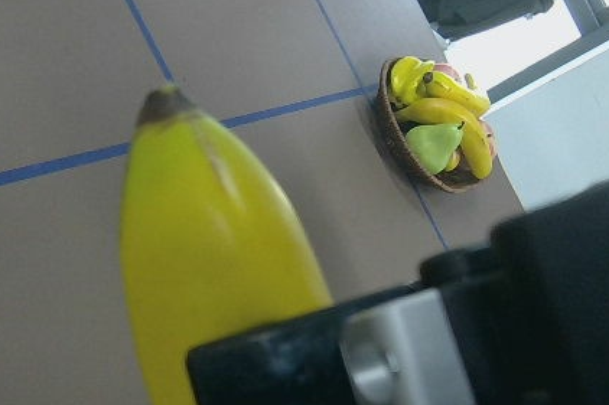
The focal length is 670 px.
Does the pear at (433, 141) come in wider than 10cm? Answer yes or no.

No

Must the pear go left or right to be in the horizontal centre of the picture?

Left

